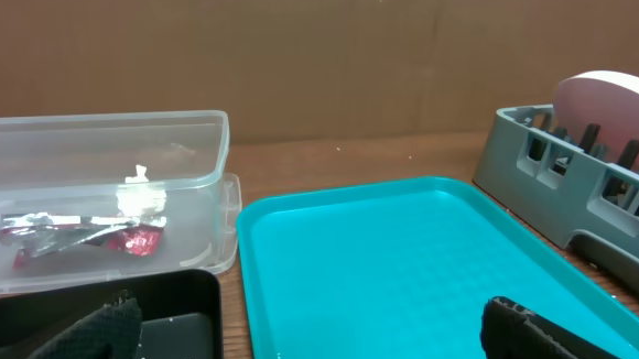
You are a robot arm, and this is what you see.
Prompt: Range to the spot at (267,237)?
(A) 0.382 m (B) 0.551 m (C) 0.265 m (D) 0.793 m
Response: (A)

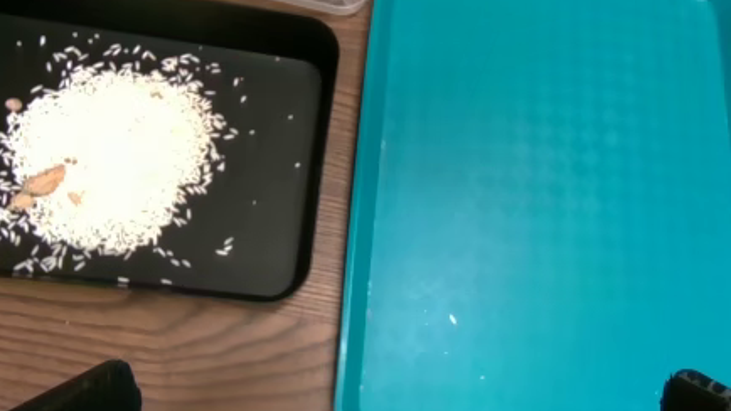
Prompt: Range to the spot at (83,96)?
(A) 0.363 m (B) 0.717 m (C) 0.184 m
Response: (A)

